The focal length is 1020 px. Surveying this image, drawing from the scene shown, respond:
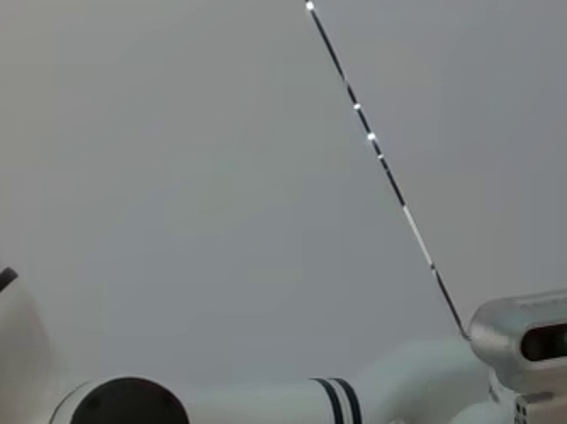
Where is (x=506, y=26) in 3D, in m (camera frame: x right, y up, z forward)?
(0.204, 0.171, 0.937)

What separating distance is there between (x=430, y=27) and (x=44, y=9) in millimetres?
345

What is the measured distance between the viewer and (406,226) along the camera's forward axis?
920 millimetres

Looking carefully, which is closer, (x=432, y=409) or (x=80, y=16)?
(x=432, y=409)

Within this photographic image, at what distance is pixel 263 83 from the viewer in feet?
3.086

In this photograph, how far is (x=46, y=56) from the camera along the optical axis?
0.954 meters

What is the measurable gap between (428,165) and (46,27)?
362 millimetres

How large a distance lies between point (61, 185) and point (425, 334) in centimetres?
34.9

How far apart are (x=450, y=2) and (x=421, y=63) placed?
62mm

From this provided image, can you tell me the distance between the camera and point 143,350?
92.5 cm

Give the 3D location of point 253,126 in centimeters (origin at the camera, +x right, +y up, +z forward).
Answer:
(-2.6, 7.7, 93.8)

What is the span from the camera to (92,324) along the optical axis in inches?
36.55

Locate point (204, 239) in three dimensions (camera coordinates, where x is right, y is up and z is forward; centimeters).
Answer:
(-7.0, -2.5, 93.0)

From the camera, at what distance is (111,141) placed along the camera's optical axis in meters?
0.943

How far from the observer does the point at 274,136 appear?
936 millimetres

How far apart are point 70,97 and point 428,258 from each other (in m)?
0.350

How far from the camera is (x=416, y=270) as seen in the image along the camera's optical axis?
91.8 centimetres

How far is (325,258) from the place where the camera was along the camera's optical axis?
3.027 ft

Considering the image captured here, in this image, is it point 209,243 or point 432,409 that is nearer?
point 432,409

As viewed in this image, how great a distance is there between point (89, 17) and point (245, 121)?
0.166 m
